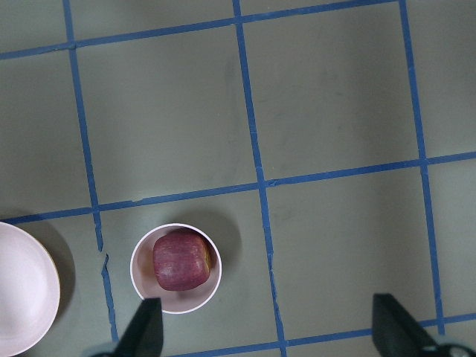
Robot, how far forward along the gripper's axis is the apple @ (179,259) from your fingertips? 27.1 centimeters
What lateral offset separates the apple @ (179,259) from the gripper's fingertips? Left by 9.0 centimeters
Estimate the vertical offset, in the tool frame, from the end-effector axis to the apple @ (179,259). Down by 7.2 centimeters
